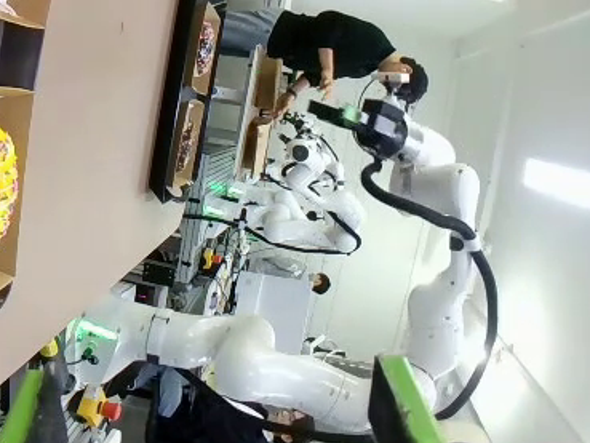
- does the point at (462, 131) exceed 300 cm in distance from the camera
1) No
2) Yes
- 2
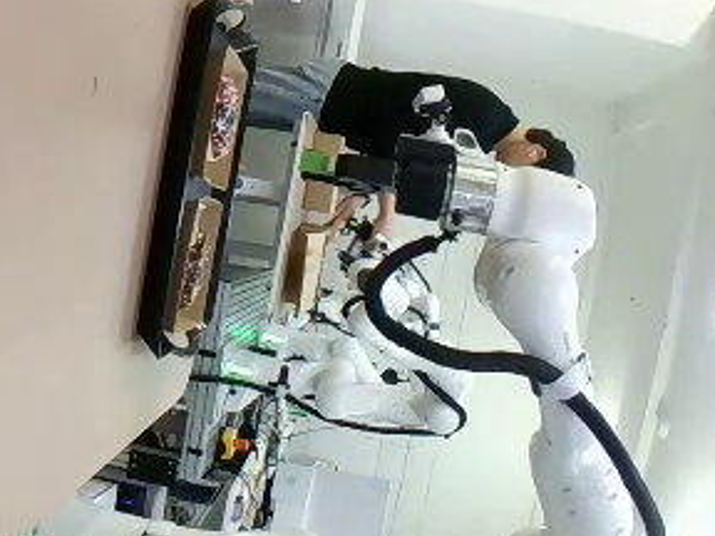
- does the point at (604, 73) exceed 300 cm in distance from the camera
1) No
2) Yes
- 2
